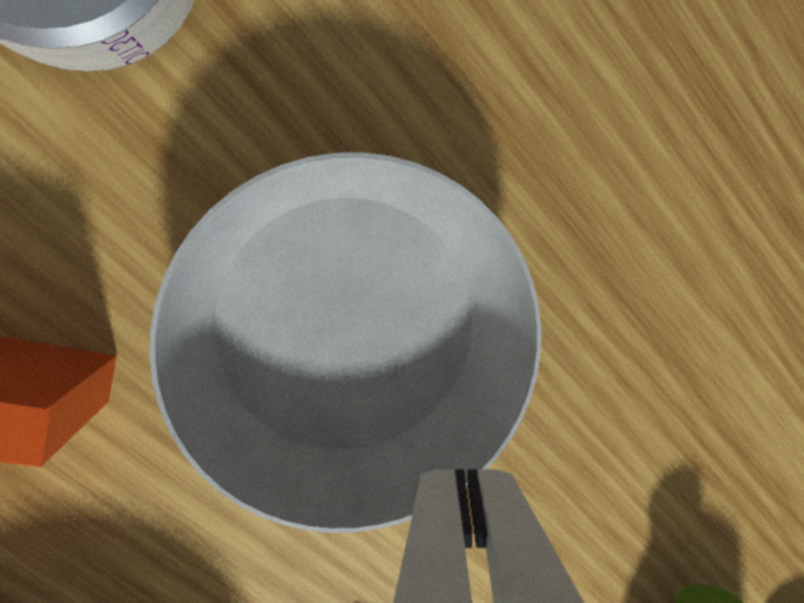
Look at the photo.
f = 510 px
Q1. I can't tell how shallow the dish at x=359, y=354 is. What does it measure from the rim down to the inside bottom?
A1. ~4 cm

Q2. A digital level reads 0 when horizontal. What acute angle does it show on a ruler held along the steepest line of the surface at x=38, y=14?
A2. ~0°

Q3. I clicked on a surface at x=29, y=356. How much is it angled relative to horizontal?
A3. ~90°

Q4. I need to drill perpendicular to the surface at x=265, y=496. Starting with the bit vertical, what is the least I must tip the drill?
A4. ~86°

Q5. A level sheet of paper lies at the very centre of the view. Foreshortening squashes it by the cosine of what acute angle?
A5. ~14°

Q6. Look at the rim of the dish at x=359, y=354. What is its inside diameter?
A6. ~13 cm

